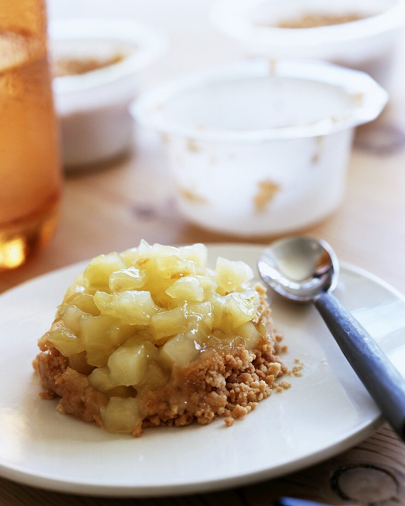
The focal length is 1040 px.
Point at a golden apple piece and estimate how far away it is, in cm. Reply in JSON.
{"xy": [127, 306], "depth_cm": 32.1}
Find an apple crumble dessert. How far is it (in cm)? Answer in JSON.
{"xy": [161, 342], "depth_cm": 32.6}
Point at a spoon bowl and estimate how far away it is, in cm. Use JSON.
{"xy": [299, 268], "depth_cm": 38.6}
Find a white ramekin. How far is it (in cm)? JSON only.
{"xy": [261, 140], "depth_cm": 41.5}
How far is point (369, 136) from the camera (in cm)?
56.0
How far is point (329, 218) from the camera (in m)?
0.478
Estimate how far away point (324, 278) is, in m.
0.375
